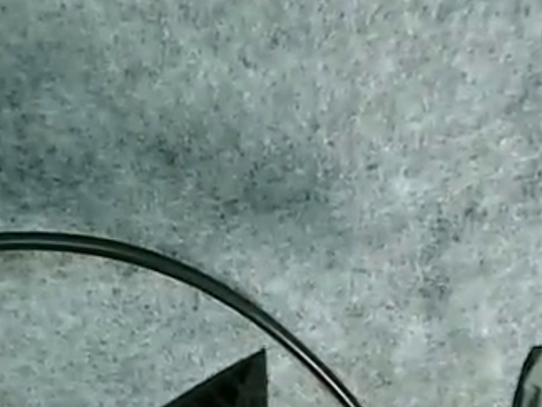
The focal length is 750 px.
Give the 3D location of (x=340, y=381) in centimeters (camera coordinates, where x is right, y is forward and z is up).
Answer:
(1.5, 16.2, -3.9)

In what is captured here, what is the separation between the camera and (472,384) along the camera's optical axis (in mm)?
161

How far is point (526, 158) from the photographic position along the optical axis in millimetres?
142

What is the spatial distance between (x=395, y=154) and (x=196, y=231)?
4.2 cm

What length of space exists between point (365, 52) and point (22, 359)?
96mm

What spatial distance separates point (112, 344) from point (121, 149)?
0.141 feet

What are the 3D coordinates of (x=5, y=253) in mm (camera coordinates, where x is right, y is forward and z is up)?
(-53, 154, -10)

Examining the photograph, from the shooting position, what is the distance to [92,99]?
0.466ft

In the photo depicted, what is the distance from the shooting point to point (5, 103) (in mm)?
143

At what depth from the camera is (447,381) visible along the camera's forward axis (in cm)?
16.1

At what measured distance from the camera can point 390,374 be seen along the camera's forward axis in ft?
0.529

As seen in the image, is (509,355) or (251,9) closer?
(251,9)

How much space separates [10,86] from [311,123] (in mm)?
55

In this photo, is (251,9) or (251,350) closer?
(251,9)

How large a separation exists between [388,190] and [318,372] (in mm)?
41

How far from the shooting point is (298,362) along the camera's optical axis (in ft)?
0.528

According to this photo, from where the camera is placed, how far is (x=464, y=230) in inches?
5.84

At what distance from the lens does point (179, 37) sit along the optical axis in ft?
0.451

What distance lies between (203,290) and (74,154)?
3.5 cm

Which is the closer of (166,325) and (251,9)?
(251,9)

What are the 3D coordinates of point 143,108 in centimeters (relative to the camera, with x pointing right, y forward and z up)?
(-2.3, 14.2, 1.7)
